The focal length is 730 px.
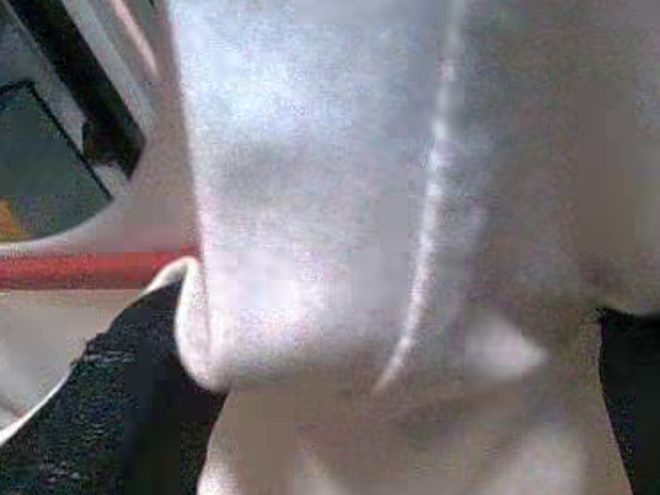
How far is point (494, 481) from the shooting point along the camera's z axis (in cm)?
11.3

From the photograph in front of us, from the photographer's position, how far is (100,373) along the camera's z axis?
71 millimetres

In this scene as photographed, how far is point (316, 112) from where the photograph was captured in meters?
0.061

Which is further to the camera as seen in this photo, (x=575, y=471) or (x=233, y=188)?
(x=575, y=471)

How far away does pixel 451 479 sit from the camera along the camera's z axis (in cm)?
11.7

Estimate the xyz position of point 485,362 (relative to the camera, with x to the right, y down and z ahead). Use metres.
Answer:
(0.017, 0.013, 0.080)

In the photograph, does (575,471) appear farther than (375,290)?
Yes

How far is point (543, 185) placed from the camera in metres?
0.067

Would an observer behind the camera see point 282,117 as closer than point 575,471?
Yes

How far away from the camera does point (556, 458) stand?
106 millimetres

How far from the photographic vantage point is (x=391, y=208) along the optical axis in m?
0.065

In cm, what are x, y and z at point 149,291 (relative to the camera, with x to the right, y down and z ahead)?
(-2.1, 0.5, 8.7)

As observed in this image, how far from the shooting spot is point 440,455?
0.373 feet

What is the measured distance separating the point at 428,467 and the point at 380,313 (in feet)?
0.188

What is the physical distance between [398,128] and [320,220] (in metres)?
0.011

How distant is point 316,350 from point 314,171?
1.9cm

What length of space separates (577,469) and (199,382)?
0.062m

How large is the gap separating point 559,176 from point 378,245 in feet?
0.060

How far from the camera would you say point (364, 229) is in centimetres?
6.6

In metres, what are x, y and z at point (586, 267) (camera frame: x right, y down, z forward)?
(0.027, 0.002, 0.075)
